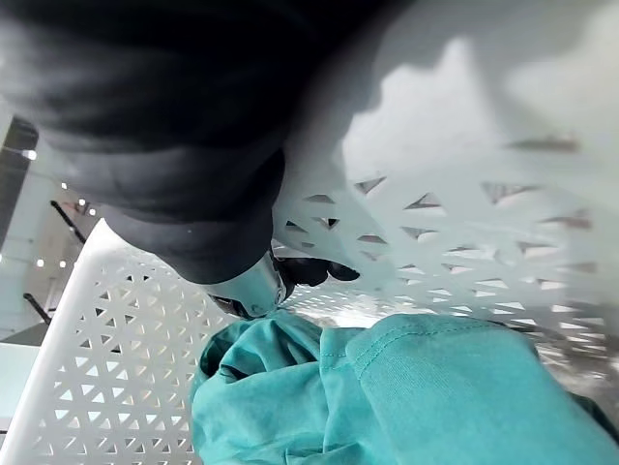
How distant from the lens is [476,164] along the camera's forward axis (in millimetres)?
51

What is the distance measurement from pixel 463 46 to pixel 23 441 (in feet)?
0.786

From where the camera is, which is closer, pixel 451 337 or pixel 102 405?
pixel 451 337

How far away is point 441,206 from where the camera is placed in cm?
6.3

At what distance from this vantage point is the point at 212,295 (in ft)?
0.271

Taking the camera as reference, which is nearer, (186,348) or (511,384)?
(511,384)

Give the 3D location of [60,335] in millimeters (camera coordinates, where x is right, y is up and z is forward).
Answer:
(-144, -55, 174)

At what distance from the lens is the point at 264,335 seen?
0.615 ft

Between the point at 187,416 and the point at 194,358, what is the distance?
0.135 feet

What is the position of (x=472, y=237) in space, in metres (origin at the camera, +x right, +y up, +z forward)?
(0.040, 0.001, 0.069)

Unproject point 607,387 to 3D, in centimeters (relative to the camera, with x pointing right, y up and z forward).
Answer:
(12.6, -5.9, 11.7)

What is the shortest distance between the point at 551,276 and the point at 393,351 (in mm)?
52

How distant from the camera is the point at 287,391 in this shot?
148 mm

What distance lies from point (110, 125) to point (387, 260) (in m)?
0.076

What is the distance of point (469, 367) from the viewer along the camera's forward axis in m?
0.093

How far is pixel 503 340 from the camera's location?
95 mm

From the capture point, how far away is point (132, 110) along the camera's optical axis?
42mm

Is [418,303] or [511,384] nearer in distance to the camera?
[511,384]

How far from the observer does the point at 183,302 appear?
0.737ft

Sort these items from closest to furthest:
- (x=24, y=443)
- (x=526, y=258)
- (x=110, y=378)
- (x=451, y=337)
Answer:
1. (x=526, y=258)
2. (x=451, y=337)
3. (x=24, y=443)
4. (x=110, y=378)

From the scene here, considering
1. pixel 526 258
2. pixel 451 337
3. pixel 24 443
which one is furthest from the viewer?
pixel 24 443

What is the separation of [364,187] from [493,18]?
36mm

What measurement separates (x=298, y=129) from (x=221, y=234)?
0.087 ft
